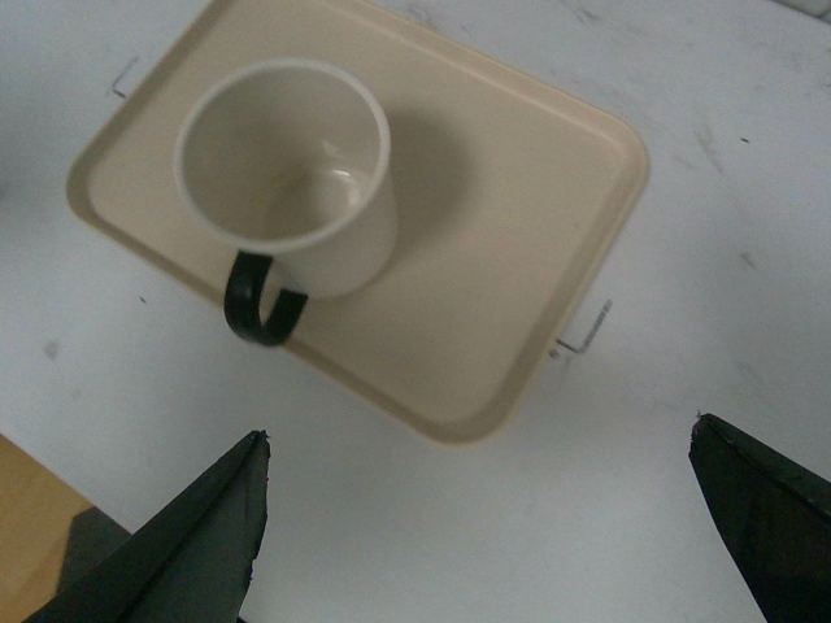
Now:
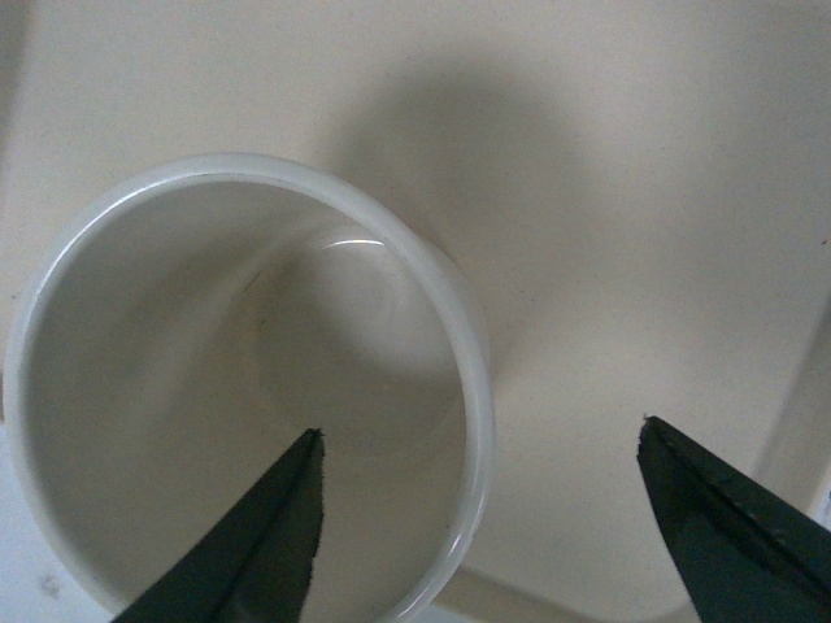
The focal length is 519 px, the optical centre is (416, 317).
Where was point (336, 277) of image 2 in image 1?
[327, 194]
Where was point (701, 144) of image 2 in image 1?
[522, 177]
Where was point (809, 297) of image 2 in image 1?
[561, 256]
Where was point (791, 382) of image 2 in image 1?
[547, 295]
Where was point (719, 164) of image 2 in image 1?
[529, 187]
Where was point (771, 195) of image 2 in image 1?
[550, 206]
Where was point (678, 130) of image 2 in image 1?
[513, 169]
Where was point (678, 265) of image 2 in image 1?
[502, 228]
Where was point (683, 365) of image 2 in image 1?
[496, 276]
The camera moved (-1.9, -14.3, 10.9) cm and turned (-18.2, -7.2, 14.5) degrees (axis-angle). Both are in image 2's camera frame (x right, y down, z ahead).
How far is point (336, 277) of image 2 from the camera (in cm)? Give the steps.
Match in image 1: (327, 194)
Lens distortion: small
Corrected for the turn = (327, 194) rotated by (18.2, 7.2, -14.5) degrees = (332, 27)
Parallax in y = 27 - 277 = -250 px
Pixels from centre = 27 - 317 = -290 px
Depth = (focal length * move down - pixels from centre * move ahead) / parallax = (519 * (-14.3) - (-290) * 10.9) / (-250) = (-7421.7 - (-3161)) / (-250) = -4260.7 / (-250) = 17.0 cm
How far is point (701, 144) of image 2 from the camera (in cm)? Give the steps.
Match in image 1: (522, 177)
Lens distortion: small
Corrected for the turn = (522, 177) rotated by (18.2, 7.2, -14.5) degrees = (545, -69)
Parallax in y = -69 - 144 = -213 px
Pixels from centre = -69 - 317 = -386 px
Depth = (focal length * move down - pixels from centre * move ahead) / parallax = (519 * (-14.3) - (-386) * 10.9) / (-213) = (-7421.7 - (-4207.4)) / (-213) = -3214.3 / (-213) = 15.1 cm
